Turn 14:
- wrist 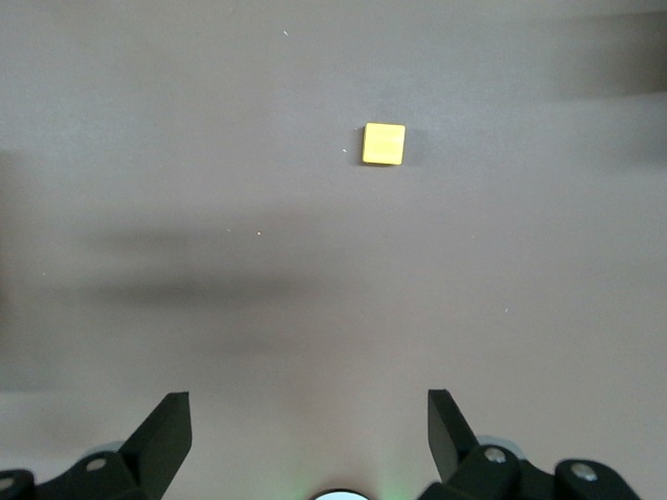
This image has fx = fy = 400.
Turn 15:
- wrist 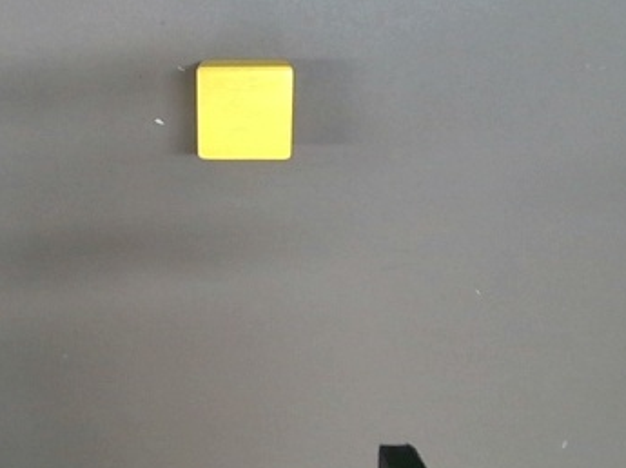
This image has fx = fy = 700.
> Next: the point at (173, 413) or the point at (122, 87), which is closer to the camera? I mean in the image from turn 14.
The point at (173, 413).
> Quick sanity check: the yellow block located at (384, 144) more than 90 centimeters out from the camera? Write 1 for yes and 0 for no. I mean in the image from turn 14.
0
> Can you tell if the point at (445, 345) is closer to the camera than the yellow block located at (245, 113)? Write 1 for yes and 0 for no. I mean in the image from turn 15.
0
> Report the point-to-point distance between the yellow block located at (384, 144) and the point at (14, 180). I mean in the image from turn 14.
53.7 centimeters.
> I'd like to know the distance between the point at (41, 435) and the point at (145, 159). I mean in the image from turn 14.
52.2 centimeters.
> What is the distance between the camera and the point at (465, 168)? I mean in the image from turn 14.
56.3 centimeters.
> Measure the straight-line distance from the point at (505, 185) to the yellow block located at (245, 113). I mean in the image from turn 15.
16.7 centimeters.
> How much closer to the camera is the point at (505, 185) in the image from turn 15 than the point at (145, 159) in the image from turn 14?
13.8 centimeters.
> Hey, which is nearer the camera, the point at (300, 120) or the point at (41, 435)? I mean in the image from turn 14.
The point at (300, 120).
